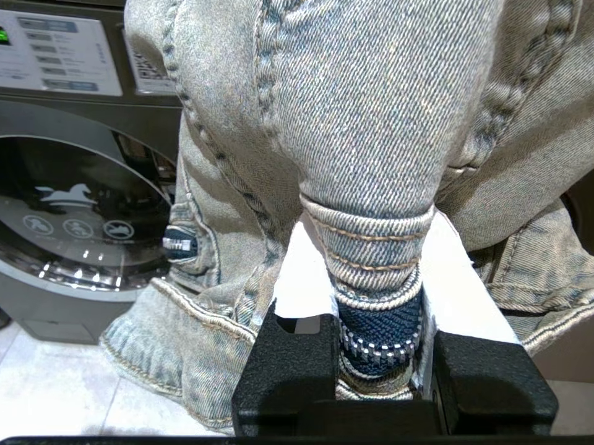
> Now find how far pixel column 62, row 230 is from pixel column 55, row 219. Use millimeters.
Approx. 34 mm
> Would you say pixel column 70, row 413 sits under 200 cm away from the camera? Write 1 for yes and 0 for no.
1
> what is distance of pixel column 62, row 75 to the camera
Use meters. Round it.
Approx. 0.55 m
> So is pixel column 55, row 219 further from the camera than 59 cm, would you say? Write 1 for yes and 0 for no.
1
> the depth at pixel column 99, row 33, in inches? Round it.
Approx. 20 in
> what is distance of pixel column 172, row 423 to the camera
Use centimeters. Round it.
Approx. 110 cm
